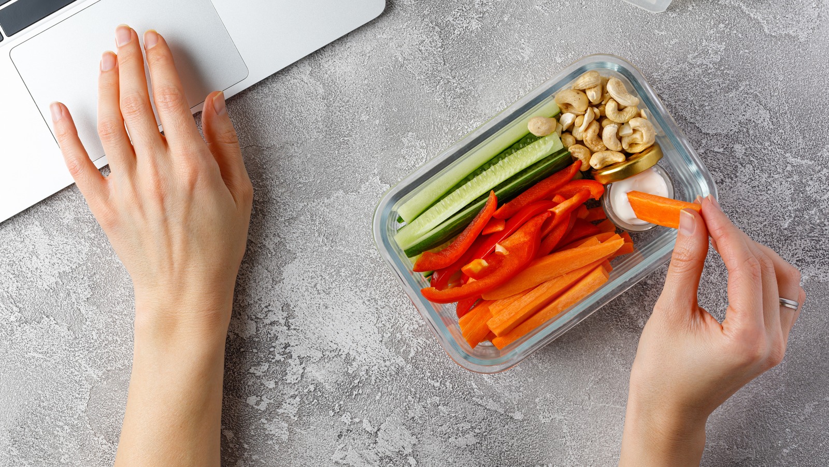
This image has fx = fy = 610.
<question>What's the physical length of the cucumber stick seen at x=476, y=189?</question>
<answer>That's around 125 millimetres.</answer>
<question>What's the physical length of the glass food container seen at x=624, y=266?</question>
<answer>That's around 212 millimetres.</answer>
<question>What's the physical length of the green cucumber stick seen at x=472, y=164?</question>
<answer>That's around 126 millimetres.</answer>
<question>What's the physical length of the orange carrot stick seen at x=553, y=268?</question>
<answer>That's around 96 millimetres.</answer>
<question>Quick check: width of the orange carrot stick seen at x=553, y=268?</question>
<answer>Around 15 millimetres across.</answer>
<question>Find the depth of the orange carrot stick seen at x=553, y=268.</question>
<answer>Approximately 388 millimetres.</answer>
